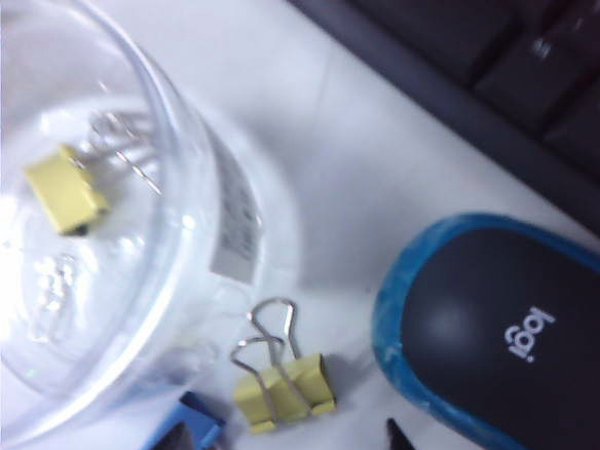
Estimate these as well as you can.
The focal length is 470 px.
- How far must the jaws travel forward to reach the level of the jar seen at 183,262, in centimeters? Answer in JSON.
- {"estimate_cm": 1.4}
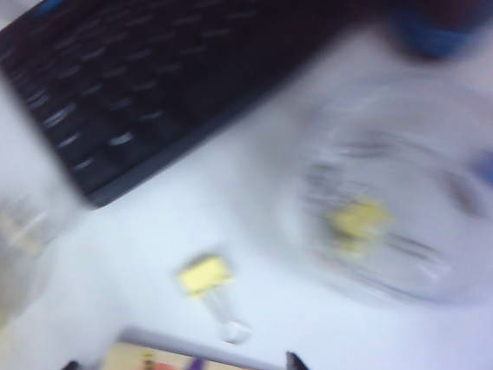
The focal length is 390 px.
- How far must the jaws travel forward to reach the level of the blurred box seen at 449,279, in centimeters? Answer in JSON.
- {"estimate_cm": 10.4}
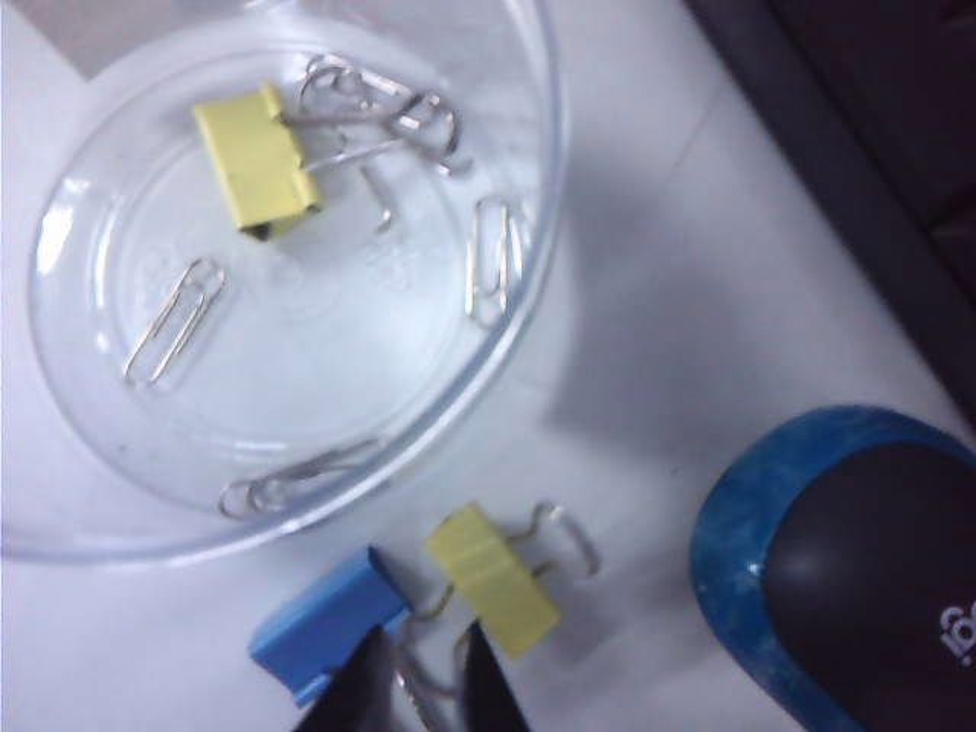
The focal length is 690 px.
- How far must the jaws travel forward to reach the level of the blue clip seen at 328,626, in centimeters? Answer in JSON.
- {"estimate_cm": 1.8}
